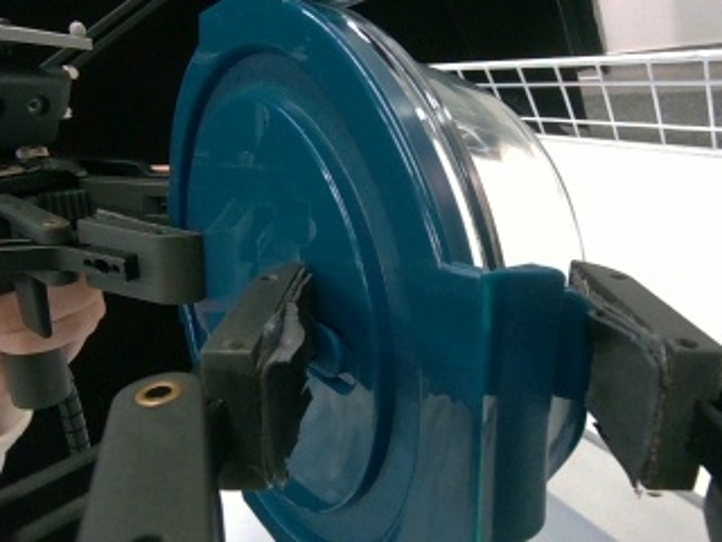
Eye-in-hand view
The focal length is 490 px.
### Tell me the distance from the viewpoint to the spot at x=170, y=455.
5.3 cm

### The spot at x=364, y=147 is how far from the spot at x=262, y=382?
4.1 cm

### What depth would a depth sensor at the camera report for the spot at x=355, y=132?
8.3 cm

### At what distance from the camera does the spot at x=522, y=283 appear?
6.7 cm

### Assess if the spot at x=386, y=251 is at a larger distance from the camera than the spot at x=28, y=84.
no

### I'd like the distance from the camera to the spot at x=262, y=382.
6.7 cm

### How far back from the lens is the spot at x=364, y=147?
8.2 cm

